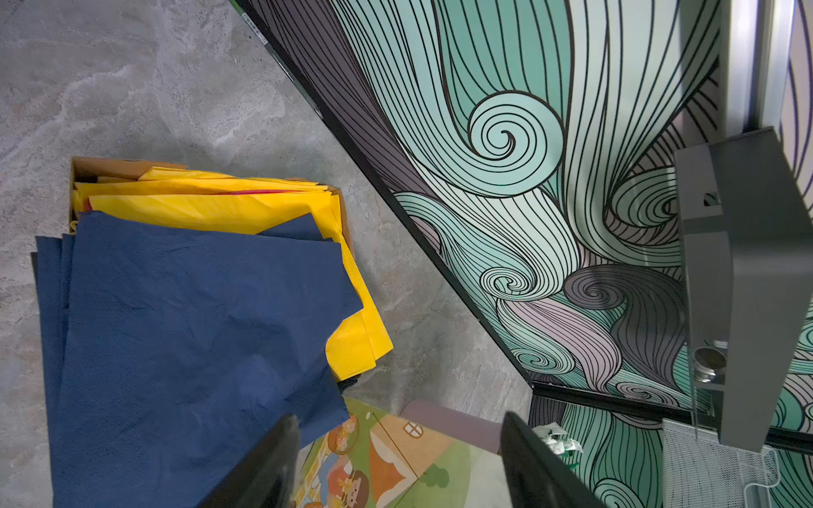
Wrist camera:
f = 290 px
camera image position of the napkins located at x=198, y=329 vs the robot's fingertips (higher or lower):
Higher.
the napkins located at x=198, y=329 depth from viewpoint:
216 millimetres.
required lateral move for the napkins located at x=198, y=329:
Left.
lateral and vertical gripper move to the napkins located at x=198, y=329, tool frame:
Left by 151 millimetres, down by 52 millimetres.
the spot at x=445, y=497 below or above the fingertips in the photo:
Below.
